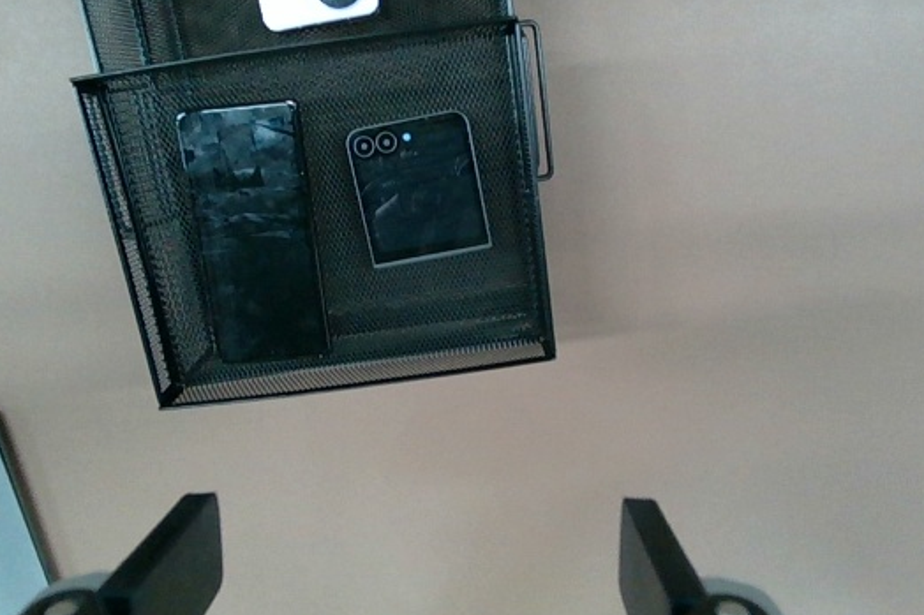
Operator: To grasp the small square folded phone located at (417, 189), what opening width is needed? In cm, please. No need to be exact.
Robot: 7 cm
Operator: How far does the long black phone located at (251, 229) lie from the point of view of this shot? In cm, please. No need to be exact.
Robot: 40 cm
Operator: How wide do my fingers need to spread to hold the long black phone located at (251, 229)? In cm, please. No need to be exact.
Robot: 7 cm
